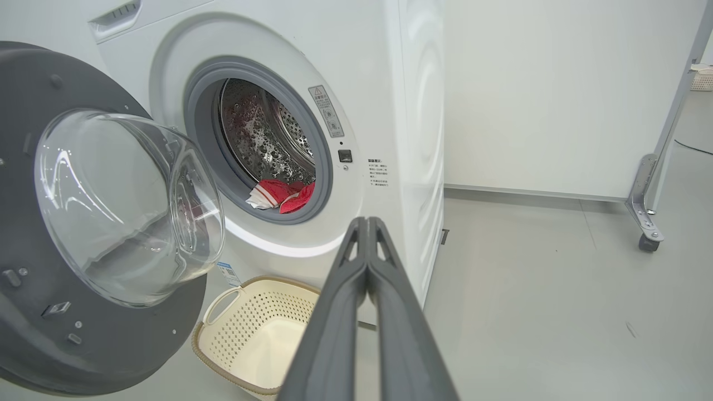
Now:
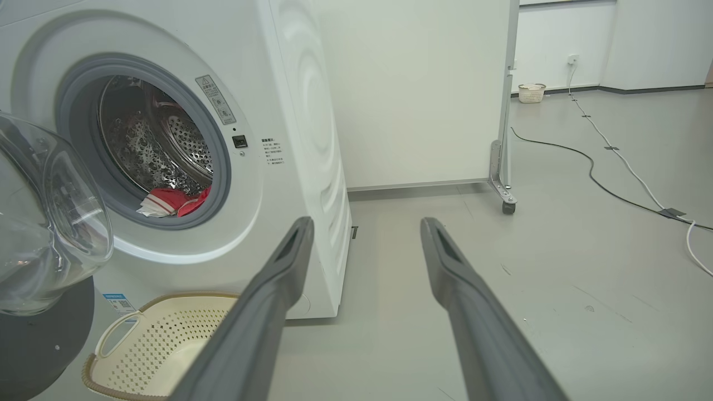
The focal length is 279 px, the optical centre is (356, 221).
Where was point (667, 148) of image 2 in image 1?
out of view
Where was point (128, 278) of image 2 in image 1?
[233, 254]
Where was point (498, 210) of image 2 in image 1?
[632, 243]
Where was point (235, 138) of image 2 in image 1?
[341, 152]
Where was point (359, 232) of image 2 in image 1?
[449, 237]
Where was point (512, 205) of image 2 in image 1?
[656, 242]
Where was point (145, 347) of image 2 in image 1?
[242, 318]
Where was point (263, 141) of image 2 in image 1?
[369, 161]
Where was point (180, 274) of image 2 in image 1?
[275, 261]
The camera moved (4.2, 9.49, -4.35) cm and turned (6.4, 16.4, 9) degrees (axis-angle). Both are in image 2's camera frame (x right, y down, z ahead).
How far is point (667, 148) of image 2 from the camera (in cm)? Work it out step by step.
In image 1: out of view, so can't triangulate
Depth by eye ~ 135.0 cm
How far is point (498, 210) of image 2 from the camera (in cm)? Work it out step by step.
In image 1: (632, 243)
Lens distortion: too large to triangulate
Depth by eye ~ 108.2 cm
